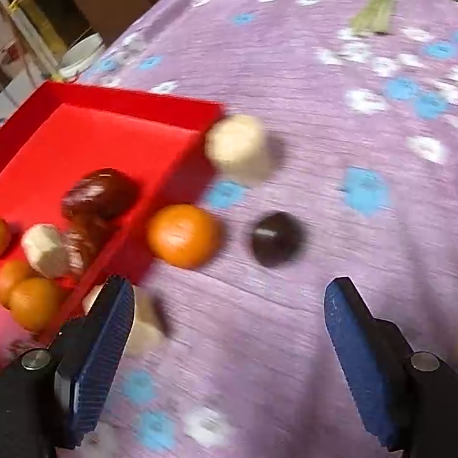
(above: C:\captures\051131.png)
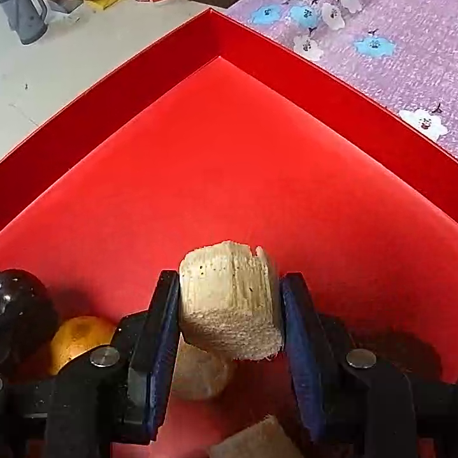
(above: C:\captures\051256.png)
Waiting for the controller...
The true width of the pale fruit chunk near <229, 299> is 2.6 cm.
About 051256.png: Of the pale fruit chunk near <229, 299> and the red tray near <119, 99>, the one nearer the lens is the pale fruit chunk.
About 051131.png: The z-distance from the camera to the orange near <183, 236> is 19.4 cm.
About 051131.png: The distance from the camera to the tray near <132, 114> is 31.4 cm.
